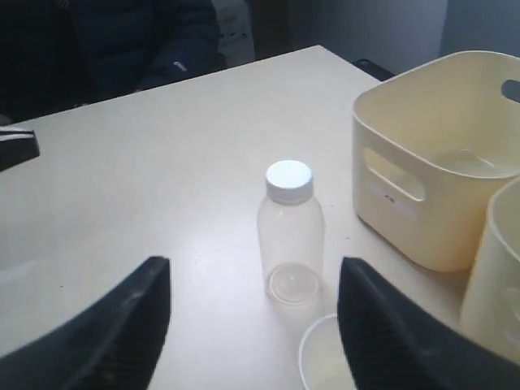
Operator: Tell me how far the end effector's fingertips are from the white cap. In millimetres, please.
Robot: around 200 mm
